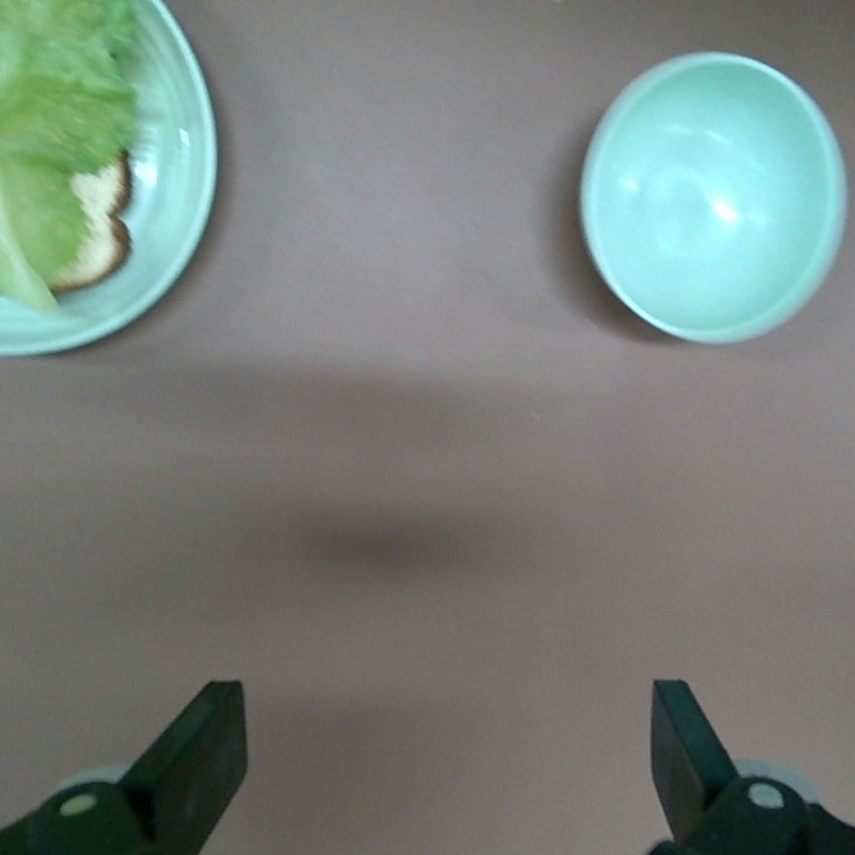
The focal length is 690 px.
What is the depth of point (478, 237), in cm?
37.4
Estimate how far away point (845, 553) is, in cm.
45.0
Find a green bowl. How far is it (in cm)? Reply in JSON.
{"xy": [713, 193], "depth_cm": 38.0}
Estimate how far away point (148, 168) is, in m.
0.33
